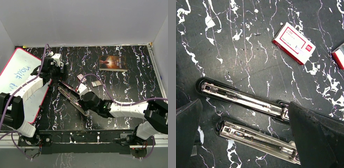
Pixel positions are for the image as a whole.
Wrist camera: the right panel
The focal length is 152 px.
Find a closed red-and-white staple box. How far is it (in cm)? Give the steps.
Position in the image: (293, 43)
Opposite edges: (278, 31), (310, 56)
Apparent span = √((310 - 278)² + (56 - 31)²) = 41 px
Real span ≈ 7.0 cm
Distance from the camera = focal length · real span / apparent span = 152 · 7.0 / 41 = 26.0 cm
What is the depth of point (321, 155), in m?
0.082
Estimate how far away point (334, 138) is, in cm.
7.1
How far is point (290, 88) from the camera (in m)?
0.270
